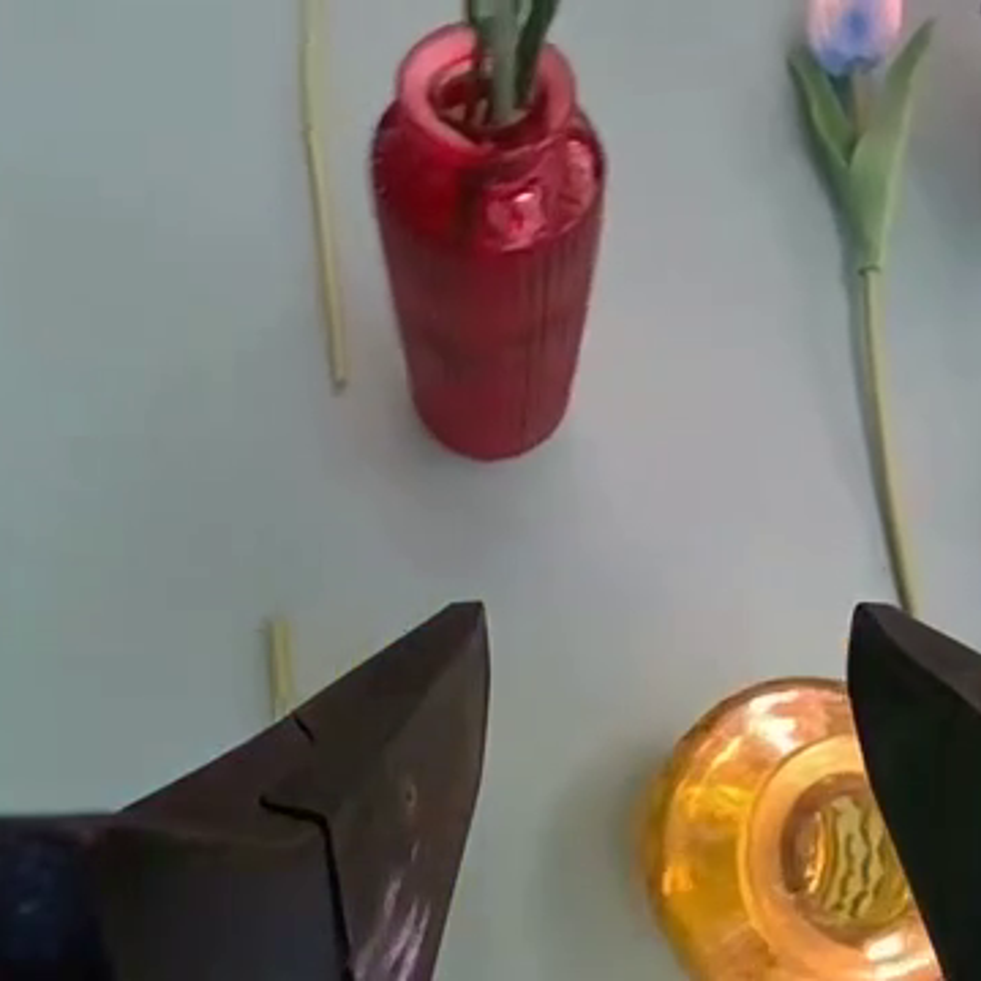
Q1. Tracing a straight line with your finger from the broad leaf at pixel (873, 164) toward the red vase at pixel (486, 192), do you move right or left?
A1. left

Q2. To drag a cursor across this photo from the red vase at pixel (486, 192) to the broad leaf, which way would you move the mouse, left or right?
A2. right

Q3. In a NumPy image array indexed as img[row, col] with row 0 at the top, is the row index of the broad leaf smaller than that of the yellow vase at pixel (777, 881)?
A3. yes

Q4. Does a band rising from the image's bottom edge touch the yellow vase at pixel (777, 881) before it touches the broad leaf?
A4. yes

Q5. Suppose someone insists the red vase at pixel (486, 192) is not closer to the camera than the broad leaf. Are they wrong or right?
A5. wrong

Q6. Towing the broad leaf and the red vase at pixel (486, 192) away from the lens together, is the red vase at pixel (486, 192) the trailing one?
A6. yes

